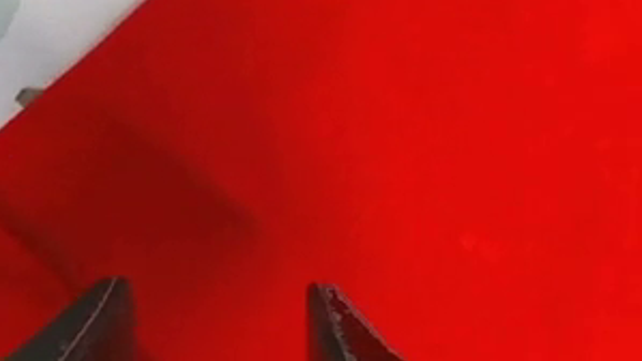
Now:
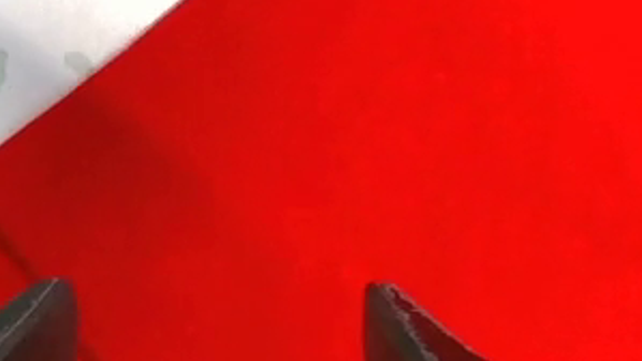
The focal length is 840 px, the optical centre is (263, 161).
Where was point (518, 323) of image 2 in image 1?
out of view
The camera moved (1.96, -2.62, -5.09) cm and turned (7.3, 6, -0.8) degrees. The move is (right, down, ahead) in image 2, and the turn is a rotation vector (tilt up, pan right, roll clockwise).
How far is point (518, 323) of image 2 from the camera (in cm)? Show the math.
Match in image 1: out of view, so can't triangulate
Depth ≈ 24.9 cm
